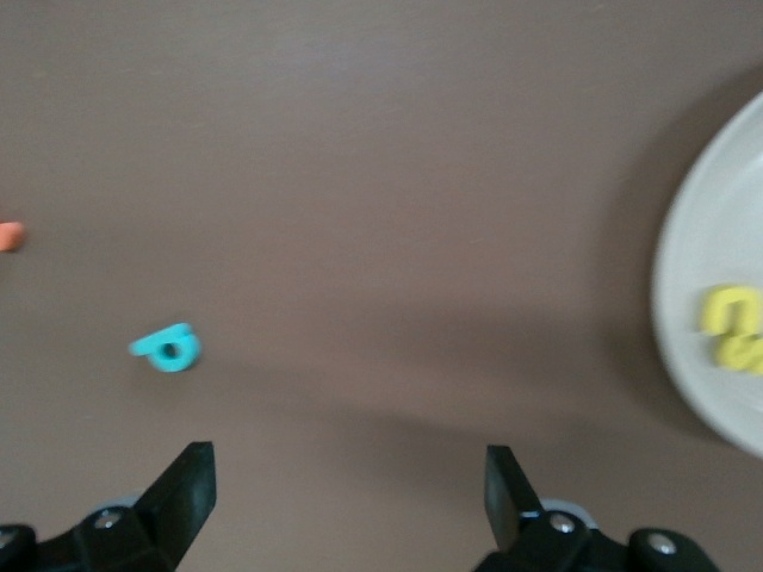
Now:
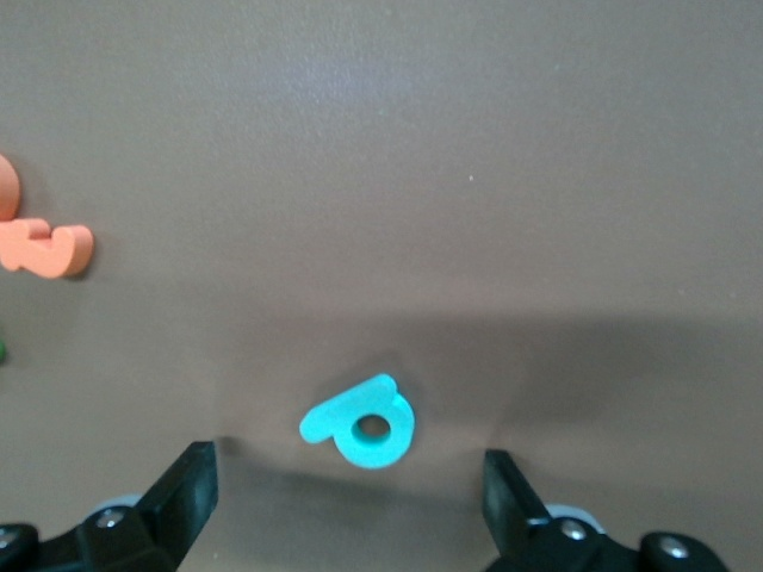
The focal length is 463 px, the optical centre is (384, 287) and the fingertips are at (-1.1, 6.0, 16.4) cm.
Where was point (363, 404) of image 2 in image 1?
[167, 338]
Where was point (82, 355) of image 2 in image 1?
[13, 296]
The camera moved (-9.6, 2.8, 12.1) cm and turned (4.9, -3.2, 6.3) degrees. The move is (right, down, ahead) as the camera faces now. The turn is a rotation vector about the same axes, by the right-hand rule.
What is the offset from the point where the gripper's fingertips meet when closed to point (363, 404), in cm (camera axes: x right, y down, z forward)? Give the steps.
In image 1: (167, 338)
Lens distortion: small
Without the rotation = (167, 338) rotated by (-4.9, 3.2, -6.3) degrees = (204, 399)
Parallax in x = 204 - 363 = -159 px
Pixels from centre = 204 - 384 = -180 px
Depth = (focal length × move right - pixels from centre × move ahead) / parallax = (463 × (-9.6) - (-180) × 12.1) / (-159) = (-4444.8 - (-2178)) / (-159) = -2266.8 / (-159) = 14.3 cm
Right of the camera = (x - centre x) × depth / focal length = (363 - 384) × 14.3 / 463 = -0.6 cm
Down from the camera = (y - centre y) × depth / focal length = (404 - 287) × 14.3 / 463 = 3.6 cm
From the fingertips = (right, down, depth) - fingertips = (-0.6, 3.6, 14.3) - (-1.1, 6.0, 16.4) = (0.5, -2.4, -2.1) cm
Between the fingers? no
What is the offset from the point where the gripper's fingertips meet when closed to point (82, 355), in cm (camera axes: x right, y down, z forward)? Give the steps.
In image 1: (13, 296)
Lens distortion: small, but the shift is too small to rely on once the turn is undone
Estimated depth ≈ 15.4 cm
Right of the camera ≈ -10.2 cm
Down from the camera ≈ 2.3 cm
From the fingertips = (right, down, depth) - fingertips = (-10.2, 2.3, 15.4) - (-1.1, 6.0, 16.4) = (-9.1, -3.7, -1.0) cm
Between the fingers? no
